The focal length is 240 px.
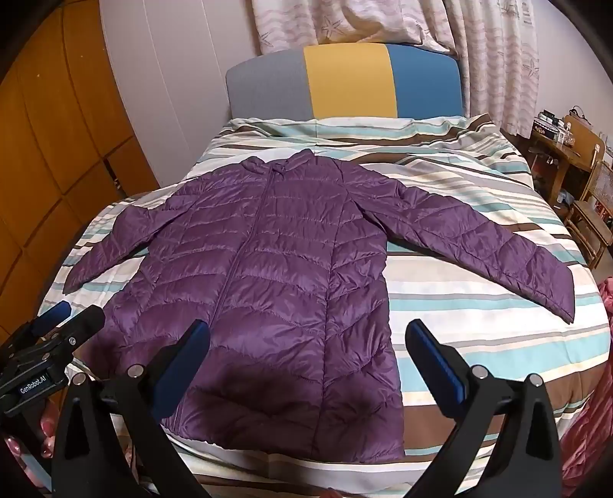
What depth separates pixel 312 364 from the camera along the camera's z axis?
0.616ft

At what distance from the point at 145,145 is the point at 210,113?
24.76 inches

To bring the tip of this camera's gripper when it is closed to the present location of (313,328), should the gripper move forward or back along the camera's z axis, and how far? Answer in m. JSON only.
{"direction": "forward", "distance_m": 0.085}

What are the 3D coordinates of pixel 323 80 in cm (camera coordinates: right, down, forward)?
(7.4, -77.5, 83.5)

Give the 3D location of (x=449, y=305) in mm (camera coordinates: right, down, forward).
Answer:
(172, 59, 243)

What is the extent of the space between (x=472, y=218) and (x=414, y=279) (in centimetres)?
19.6

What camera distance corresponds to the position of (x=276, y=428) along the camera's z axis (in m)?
0.139

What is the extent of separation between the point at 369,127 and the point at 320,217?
2.675 ft

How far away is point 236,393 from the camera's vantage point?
0.168 m

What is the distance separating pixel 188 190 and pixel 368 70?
37.31 inches

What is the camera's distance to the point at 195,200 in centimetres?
38.3

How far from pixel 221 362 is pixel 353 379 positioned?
117 millimetres

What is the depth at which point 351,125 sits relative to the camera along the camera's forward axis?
903mm

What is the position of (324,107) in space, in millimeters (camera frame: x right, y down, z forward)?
(80, -664, 904)

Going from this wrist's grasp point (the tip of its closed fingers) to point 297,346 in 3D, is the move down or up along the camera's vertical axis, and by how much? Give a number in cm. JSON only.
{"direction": "down", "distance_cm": 4.4}

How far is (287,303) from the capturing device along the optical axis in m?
0.231

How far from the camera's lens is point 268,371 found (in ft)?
0.604

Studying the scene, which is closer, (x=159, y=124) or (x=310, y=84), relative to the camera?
(x=310, y=84)

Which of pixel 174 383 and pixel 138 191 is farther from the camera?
pixel 138 191

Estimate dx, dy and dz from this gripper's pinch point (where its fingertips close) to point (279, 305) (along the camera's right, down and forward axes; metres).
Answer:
(-0.027, 0.012, 0.100)

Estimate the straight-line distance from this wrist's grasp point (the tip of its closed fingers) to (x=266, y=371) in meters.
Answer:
0.091

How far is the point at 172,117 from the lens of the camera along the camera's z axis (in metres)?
1.204

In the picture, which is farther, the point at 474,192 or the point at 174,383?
the point at 474,192

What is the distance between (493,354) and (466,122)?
1.077 meters

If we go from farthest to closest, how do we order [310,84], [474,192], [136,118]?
[136,118] > [310,84] > [474,192]

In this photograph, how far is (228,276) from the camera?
25.9 cm

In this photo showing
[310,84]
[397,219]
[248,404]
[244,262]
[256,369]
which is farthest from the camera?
[310,84]
